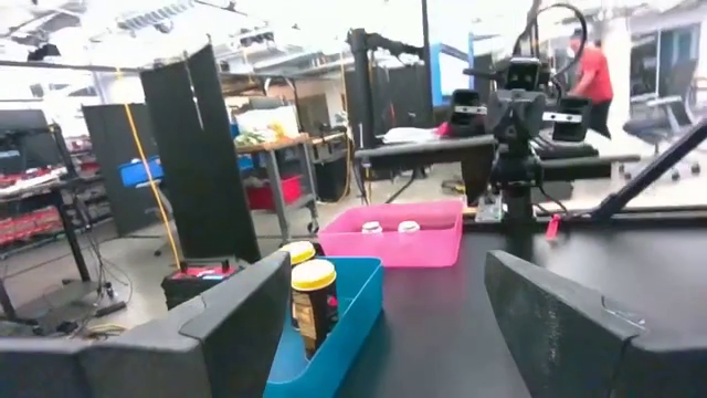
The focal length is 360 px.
Tell me which way, left or right, the TCP should go for the blue bin seen at x=303, y=377. Tell me briefly. Hmm, left.
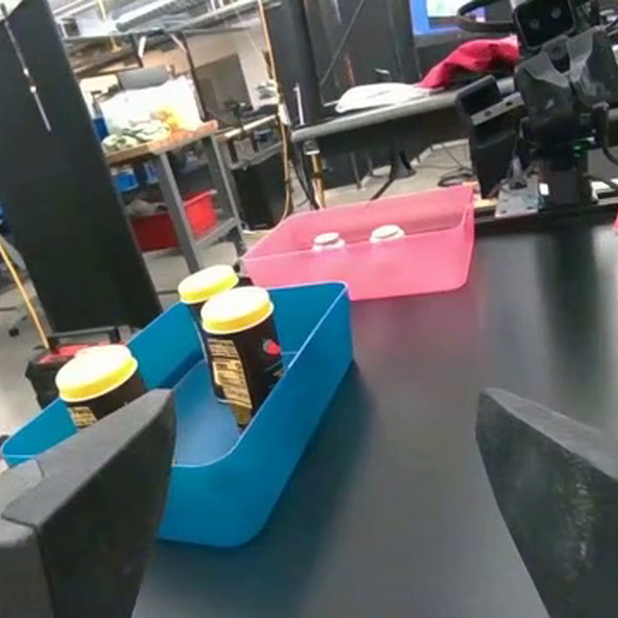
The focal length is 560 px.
Tell me which way, left or right, the TCP should go for the yellow lid seen at x=98, y=369. Tell me briefly. Hmm, left.
